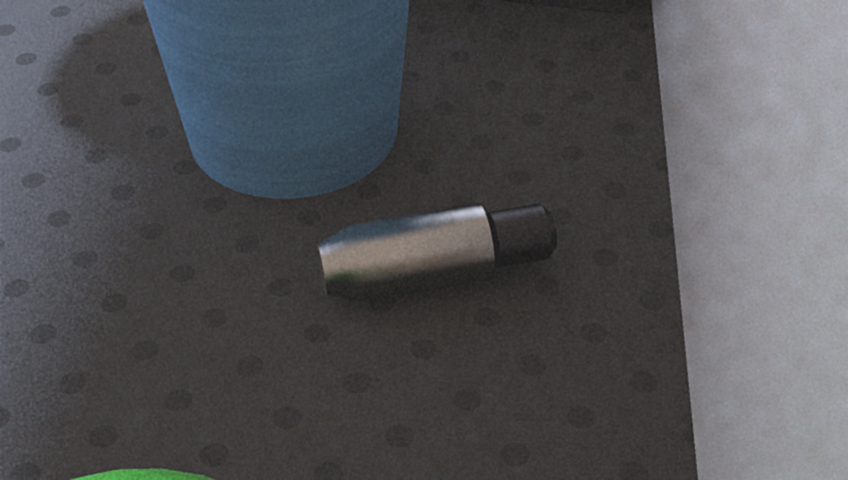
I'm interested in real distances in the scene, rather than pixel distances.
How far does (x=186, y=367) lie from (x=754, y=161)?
0.115 m

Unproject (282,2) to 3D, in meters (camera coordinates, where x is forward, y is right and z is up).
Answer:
(0.234, -0.026, 0.044)

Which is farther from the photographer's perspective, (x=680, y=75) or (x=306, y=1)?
(x=680, y=75)

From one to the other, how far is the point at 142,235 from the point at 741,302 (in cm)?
13.3

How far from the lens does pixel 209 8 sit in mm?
237

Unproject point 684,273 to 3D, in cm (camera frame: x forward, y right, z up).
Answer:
(24.8, 5.1, -0.7)

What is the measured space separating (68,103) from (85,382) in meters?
0.088

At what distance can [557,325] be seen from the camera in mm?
248

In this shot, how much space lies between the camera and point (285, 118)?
0.842 feet

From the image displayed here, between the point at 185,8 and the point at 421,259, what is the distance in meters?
0.066

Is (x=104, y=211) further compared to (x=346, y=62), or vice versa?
(x=104, y=211)

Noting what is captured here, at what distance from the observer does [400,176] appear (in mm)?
280

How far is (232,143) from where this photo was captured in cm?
26.5

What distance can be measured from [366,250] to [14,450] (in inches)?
2.91

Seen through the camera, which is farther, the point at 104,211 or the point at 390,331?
the point at 104,211

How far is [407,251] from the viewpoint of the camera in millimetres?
243

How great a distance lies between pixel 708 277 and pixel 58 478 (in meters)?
0.120

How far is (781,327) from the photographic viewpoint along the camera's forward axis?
161 mm

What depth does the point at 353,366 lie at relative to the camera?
0.790 feet

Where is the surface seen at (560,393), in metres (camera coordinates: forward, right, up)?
(0.235, 0.025, -0.029)

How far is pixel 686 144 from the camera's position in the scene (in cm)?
25.3
